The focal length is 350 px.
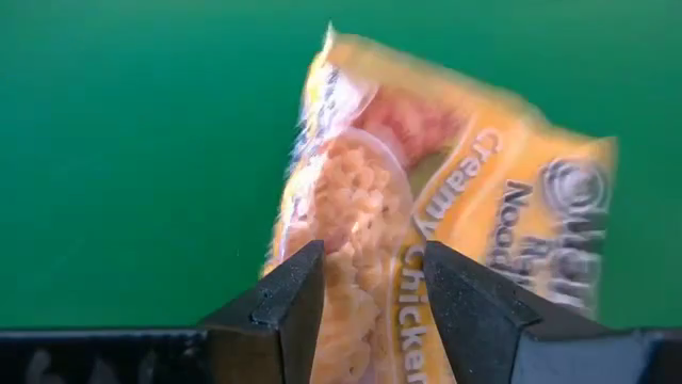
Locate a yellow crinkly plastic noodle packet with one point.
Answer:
(427, 213)

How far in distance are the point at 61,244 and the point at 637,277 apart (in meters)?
0.248

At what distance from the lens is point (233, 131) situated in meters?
0.148

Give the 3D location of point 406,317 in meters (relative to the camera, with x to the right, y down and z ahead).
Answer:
(0.021, 0.041, 0.116)

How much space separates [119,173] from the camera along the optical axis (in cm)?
14.1

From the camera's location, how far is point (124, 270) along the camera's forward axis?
13.5 cm

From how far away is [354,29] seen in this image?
162 millimetres

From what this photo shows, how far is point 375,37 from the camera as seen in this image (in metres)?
0.162

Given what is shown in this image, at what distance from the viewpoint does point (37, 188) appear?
137 millimetres

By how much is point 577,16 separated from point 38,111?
257 mm

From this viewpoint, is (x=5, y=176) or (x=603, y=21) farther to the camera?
(x=603, y=21)

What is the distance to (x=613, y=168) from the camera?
165 mm

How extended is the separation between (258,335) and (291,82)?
0.127 meters

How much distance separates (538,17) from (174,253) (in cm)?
20.6

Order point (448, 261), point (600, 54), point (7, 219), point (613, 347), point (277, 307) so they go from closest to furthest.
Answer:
point (613, 347)
point (277, 307)
point (448, 261)
point (7, 219)
point (600, 54)

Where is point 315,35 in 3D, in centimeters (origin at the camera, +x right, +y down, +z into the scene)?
(-1.3, -7.4, 16.0)

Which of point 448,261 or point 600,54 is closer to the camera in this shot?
point 448,261

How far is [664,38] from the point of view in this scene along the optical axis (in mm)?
181
